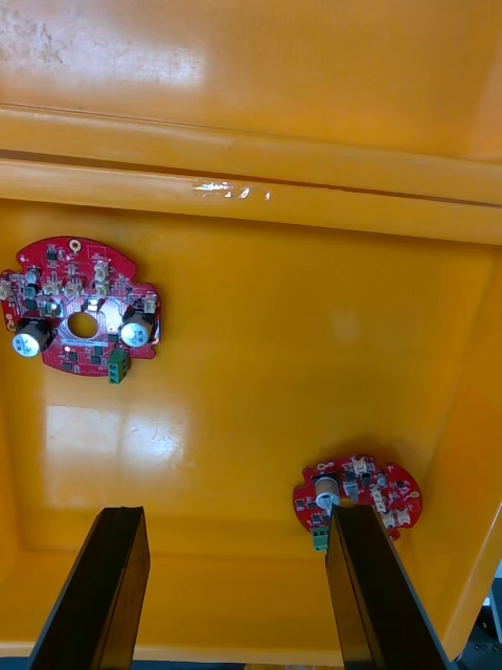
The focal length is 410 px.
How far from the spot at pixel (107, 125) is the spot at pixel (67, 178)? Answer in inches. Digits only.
1

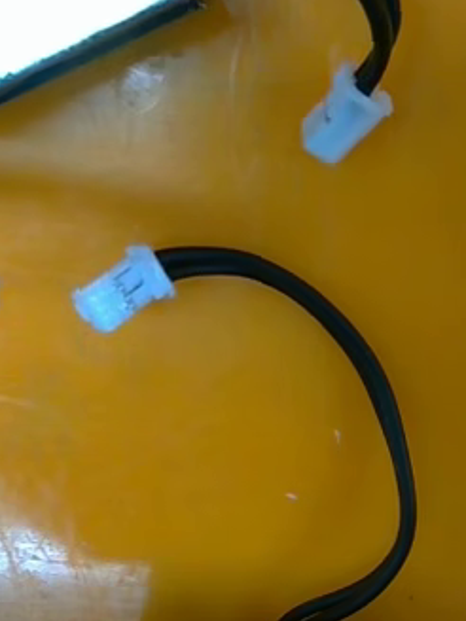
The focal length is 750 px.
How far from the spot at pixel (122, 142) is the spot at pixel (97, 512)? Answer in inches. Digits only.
2

